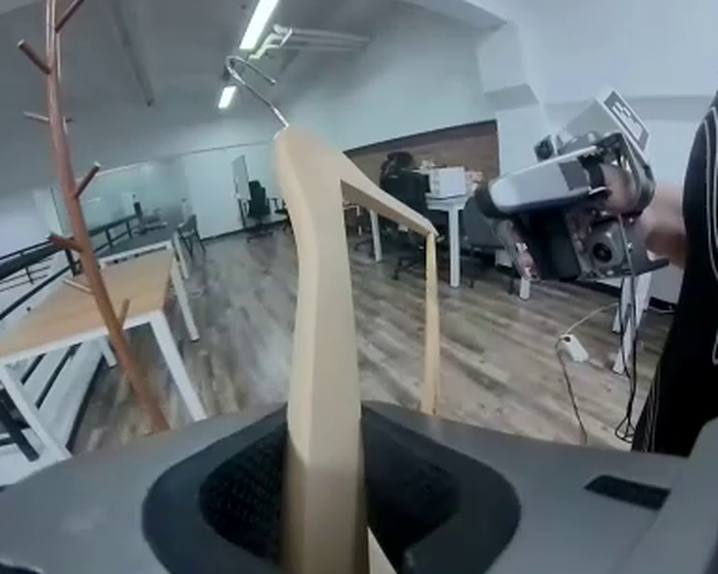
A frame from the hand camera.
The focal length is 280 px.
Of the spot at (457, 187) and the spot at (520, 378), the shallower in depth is the spot at (520, 378).
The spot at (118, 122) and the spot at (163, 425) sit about 5.65 m from each other.
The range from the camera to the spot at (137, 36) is 1.96 m.
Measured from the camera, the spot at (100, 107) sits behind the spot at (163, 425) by 2.39 m.
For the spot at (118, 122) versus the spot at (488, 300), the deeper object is the spot at (118, 122).
